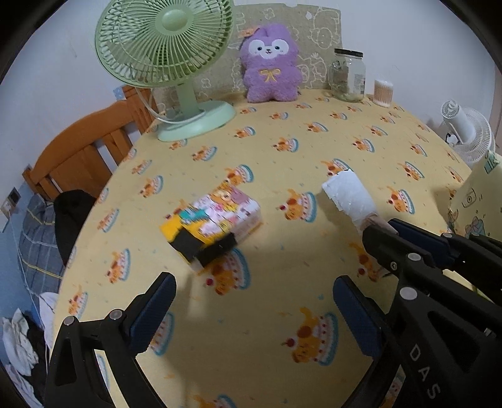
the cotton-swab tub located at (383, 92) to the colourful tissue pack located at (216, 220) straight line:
53.0 cm
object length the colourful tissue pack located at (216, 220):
7.3 cm
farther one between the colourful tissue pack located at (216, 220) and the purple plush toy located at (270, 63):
the purple plush toy
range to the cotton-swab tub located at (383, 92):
33.5 cm
